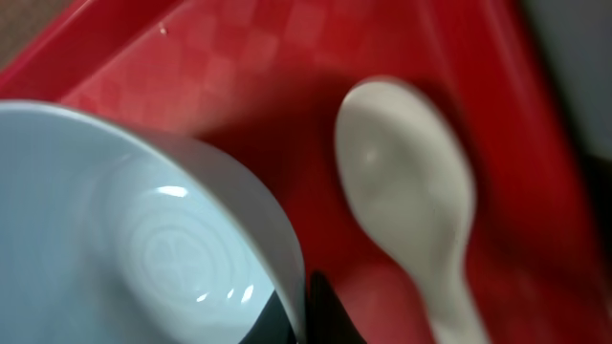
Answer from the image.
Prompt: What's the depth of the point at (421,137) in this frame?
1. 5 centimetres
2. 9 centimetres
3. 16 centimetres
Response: 2

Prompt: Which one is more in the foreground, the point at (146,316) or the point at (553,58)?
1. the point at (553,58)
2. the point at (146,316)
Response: 1

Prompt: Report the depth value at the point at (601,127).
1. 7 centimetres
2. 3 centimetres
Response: 1

